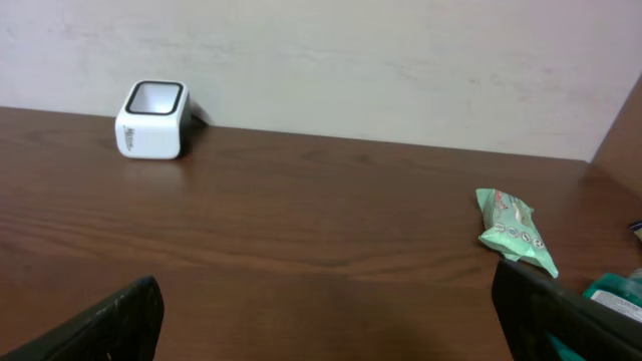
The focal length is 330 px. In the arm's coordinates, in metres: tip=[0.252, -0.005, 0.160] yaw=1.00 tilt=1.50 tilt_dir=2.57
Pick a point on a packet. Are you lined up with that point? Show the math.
Packet: at (514, 231)
Where the gripper would land if it went straight down: below the picture
Gap right in the picture: about 0.233 m
Gap up in the picture: about 0.228 m
Picture right, in the arm's axes = (cos(yaw), sin(yaw)) = (cos(1.00), sin(1.00)) = (0.540, 0.841)
Picture up, in the arm's axes = (-sin(yaw), cos(yaw)) = (-0.841, 0.540)
Move = gap right * picture right + gap up * picture up = 0.233 * (0.540, 0.841) + 0.228 * (-0.841, 0.540) = (-0.066, 0.319) m
New position = tip + move = (0.252, -0.005) + (-0.066, 0.319) = (0.186, 0.314) m
Distance to move = sqrt((-0.066)^2 + 0.319^2) = 0.326 m
Lined up (within 0.02 m)? 0.326 >= 0.02, so no
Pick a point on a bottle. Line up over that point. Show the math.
Bottle: at (613, 291)
Where the gripper would land if it went straight down: below the picture
Gap right in the picture: about 0.286 m
Gap up in the picture: about 0.149 m
Picture right, in the arm's axes = (cos(yaw), sin(yaw)) = (cos(1.00), sin(1.00)) = (0.540, 0.841)
Picture up, in the arm's axes = (-sin(yaw), cos(yaw)) = (-0.841, 0.540)
Move = gap right * picture right + gap up * picture up = 0.286 * (0.540, 0.841) + 0.149 * (-0.841, 0.540) = (0.029, 0.321) m
New position = tip + move = (0.252, -0.005) + (0.029, 0.321) = (0.281, 0.316) m
Distance to move = sqrt(0.029^2 + 0.321^2) = 0.322 m
Lined up to begin with (within 0.02 m)? 0.322 >= 0.02, so no
